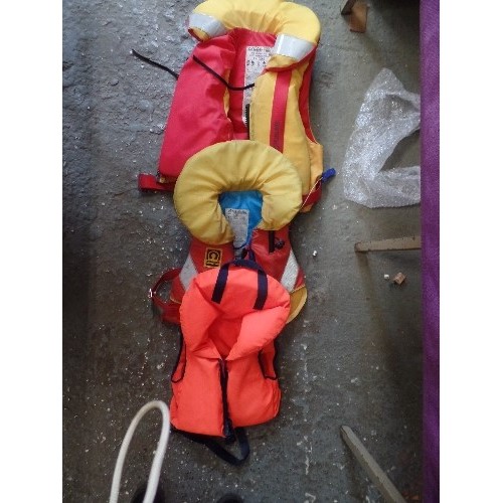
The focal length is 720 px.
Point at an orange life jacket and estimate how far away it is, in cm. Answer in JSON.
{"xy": [228, 351], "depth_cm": 192.9}
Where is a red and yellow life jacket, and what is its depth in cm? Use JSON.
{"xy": [217, 226], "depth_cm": 186.4}
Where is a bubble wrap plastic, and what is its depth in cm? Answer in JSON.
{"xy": [380, 144], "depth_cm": 205.7}
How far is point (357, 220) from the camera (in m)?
2.063
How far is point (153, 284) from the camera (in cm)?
200.8
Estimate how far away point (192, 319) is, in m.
1.844
